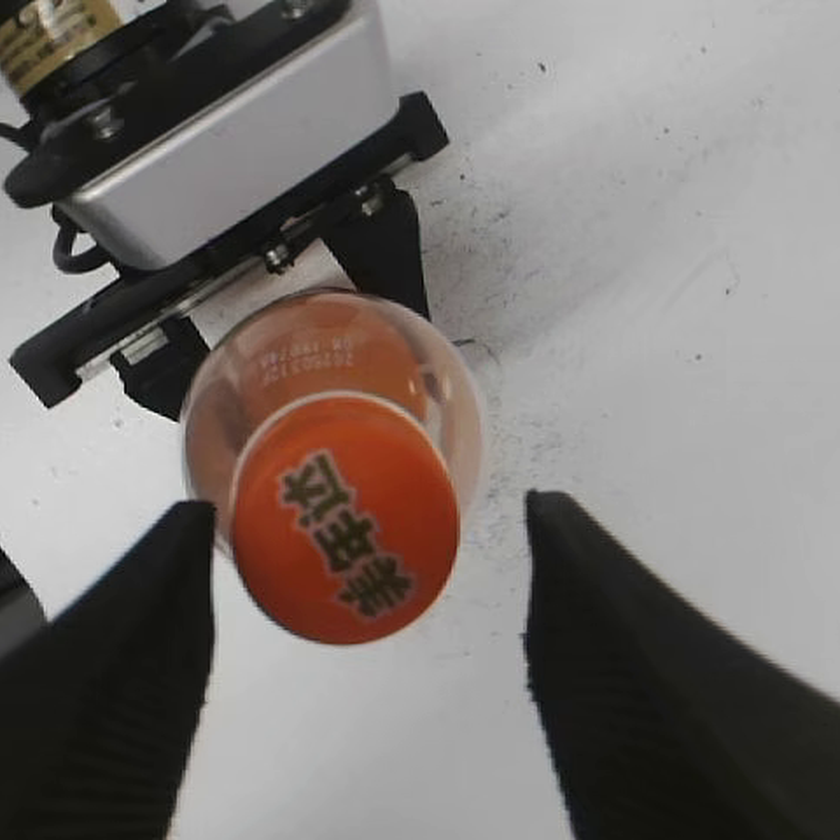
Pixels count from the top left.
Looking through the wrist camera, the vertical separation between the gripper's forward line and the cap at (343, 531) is 14 mm up.
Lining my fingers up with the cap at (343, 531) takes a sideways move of 4 mm left.
